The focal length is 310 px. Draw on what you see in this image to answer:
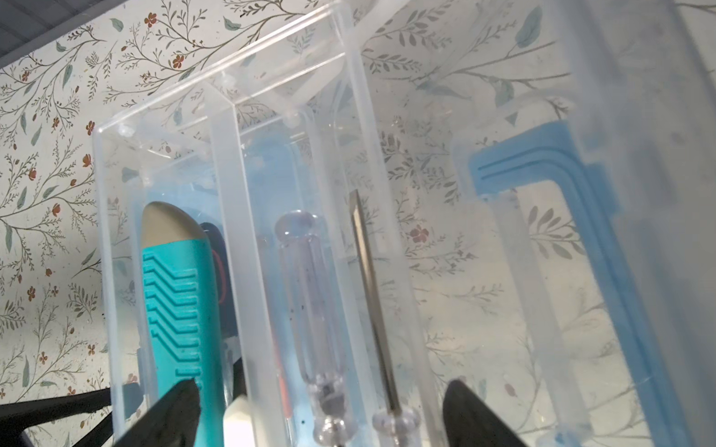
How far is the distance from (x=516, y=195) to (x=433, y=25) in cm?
14.8

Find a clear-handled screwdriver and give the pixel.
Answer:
(314, 317)

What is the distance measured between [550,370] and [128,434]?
24.5cm

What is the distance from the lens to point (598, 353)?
21.9cm

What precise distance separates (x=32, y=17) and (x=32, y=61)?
0.225 ft

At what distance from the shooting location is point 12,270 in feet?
1.158

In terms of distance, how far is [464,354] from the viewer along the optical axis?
0.769ft

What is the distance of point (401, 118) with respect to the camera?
0.864 feet

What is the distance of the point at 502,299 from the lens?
0.766 feet

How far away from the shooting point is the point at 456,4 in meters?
0.264

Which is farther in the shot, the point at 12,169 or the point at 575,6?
the point at 12,169

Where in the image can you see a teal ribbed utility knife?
[177, 298]

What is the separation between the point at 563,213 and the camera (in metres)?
0.232

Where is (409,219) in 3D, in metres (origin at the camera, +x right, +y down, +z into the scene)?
(0.039, -0.003, 0.253)

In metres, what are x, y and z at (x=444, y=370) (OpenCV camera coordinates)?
(0.062, 0.102, 0.237)

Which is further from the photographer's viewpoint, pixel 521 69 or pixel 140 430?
pixel 521 69

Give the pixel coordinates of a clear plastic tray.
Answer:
[224,156]

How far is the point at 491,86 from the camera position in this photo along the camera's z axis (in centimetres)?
25.1

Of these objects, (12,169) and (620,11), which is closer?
(620,11)

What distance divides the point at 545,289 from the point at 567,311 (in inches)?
0.68
